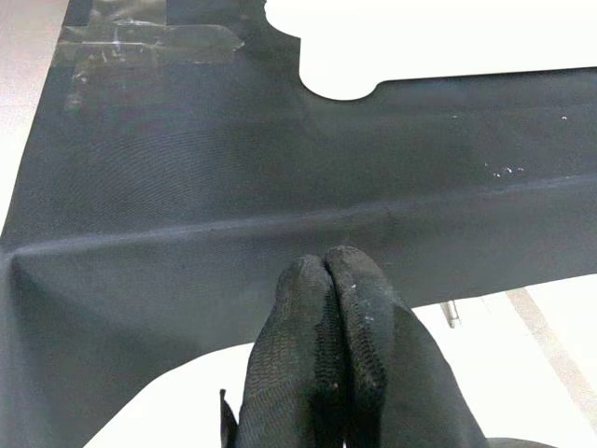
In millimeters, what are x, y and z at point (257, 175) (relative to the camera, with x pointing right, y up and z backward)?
(-25, 28, -211)

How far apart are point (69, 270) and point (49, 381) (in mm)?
76

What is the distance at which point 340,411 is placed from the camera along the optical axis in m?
0.060

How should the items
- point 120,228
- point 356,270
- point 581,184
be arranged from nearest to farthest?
point 356,270, point 120,228, point 581,184

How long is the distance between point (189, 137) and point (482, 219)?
184mm

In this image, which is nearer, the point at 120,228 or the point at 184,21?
the point at 120,228

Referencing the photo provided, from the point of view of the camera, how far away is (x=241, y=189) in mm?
205

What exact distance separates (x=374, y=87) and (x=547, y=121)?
12.4 centimetres

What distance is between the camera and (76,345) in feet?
0.692

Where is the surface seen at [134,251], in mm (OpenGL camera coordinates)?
(-82, -13, -186)

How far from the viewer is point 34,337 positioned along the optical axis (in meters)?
0.193

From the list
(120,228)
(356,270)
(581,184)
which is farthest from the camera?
(581,184)

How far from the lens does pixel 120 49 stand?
26.8cm

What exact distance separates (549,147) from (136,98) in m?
0.268

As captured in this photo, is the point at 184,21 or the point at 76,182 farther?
the point at 184,21

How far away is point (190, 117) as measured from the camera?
233 mm

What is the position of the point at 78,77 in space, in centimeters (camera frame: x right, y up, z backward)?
(-14.6, 9.7, -24.6)

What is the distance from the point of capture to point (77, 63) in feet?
0.836

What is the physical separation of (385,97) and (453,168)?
7.0 cm

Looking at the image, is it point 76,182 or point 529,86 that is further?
point 529,86

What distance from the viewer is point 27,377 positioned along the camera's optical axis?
0.654 ft

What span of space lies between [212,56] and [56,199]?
14.9 centimetres

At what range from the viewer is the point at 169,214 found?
7.52 inches
